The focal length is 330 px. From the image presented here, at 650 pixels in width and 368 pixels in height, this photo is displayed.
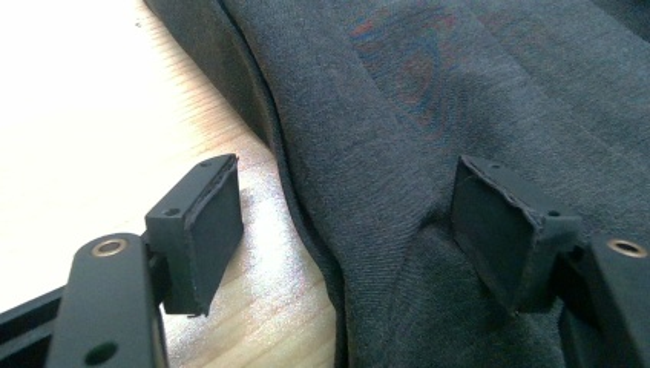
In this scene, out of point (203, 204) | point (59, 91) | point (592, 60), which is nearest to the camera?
point (203, 204)

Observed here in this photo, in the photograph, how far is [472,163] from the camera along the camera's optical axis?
0.092 meters

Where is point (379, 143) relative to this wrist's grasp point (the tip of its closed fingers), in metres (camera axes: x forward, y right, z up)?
(-0.005, 0.008, 0.015)

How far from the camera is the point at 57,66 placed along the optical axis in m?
0.124

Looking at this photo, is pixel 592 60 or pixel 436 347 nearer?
pixel 436 347

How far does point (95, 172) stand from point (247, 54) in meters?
0.064

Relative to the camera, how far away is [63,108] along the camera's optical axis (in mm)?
118

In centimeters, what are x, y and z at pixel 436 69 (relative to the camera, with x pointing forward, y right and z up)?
(12.9, 4.3, 4.5)

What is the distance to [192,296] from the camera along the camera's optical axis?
0.068 metres

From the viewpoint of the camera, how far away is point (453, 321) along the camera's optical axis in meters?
0.087

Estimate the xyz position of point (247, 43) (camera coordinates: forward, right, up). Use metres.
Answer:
(0.107, -0.025, 0.046)

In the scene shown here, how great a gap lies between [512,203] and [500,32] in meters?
0.104

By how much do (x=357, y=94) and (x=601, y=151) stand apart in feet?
0.296

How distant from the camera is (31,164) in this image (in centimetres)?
10.9

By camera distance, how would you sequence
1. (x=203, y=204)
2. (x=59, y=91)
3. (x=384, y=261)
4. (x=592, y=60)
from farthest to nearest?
1. (x=592, y=60)
2. (x=59, y=91)
3. (x=384, y=261)
4. (x=203, y=204)

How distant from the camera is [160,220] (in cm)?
6.4

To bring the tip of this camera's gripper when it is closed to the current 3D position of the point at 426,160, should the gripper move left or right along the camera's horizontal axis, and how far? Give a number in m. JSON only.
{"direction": "right", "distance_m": 0.024}

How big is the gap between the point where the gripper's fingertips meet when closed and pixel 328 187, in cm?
1.6

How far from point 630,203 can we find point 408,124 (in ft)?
0.248

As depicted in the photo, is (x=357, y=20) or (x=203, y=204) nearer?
(x=203, y=204)

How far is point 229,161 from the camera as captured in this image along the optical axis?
90 mm

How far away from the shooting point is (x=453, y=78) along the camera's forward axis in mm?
126

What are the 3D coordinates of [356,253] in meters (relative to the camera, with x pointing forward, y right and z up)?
(0.091, 0.009, -0.019)

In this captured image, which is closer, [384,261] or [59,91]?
[384,261]

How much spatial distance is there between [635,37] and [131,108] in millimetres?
213

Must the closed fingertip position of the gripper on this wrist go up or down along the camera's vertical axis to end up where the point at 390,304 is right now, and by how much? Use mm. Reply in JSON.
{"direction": "down", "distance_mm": 30}

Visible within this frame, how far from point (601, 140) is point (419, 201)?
8.0 centimetres
